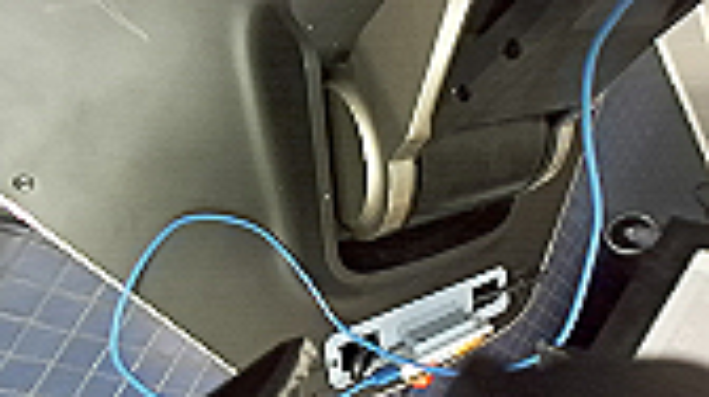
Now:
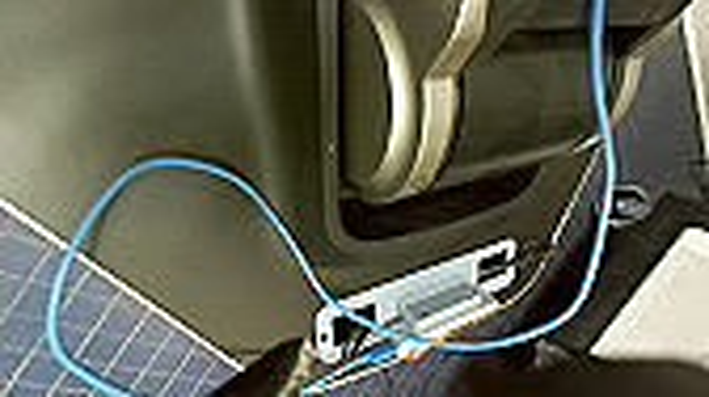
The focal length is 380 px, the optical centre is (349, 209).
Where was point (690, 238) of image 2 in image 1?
[701, 261]
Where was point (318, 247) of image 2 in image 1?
[326, 280]
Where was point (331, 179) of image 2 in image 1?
[328, 222]
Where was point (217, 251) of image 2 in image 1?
[239, 287]
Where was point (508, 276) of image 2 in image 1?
[503, 302]
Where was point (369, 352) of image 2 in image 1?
[374, 376]
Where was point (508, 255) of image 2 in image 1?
[500, 282]
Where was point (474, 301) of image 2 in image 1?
[466, 327]
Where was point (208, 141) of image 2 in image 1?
[230, 199]
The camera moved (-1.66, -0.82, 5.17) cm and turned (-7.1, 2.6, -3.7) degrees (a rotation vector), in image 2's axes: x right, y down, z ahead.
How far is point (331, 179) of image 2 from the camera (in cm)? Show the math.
Match in image 1: (328, 222)
Lens distortion: small
Corrected for the turn = (328, 222) rotated by (7.1, -2.6, 3.7) degrees = (311, 173)
Disparity in x = 311 − 331 = -20 px
Pixels from centre = 311 − 349 = -38 px
Depth = (focal length × move right − pixels from centre × move ahead) ÷ disparity = (380 × (-1.66) − (-38) × 5.17) ÷ (-20) = (-630.8 − (-196.46)) ÷ (-20) = -434.34 ÷ (-20) = 21.7 cm
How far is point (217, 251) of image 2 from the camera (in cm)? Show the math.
Match in image 1: (239, 287)
Lens distortion: small
Corrected for the turn = (239, 287) rotated by (7.1, -2.6, 3.7) degrees = (219, 232)
Disparity in y = 232 − 251 = -19 px
Pixels from centre = 232 − 209 = 23 px
Depth = (focal length × move down − pixels from centre × move ahead) ÷ disparity = (380 × (-0.82) − 23 × 5.17) ÷ (-19) = (-311.6 − 118.91) ÷ (-19) = -430.51 ÷ (-19) = 22.7 cm
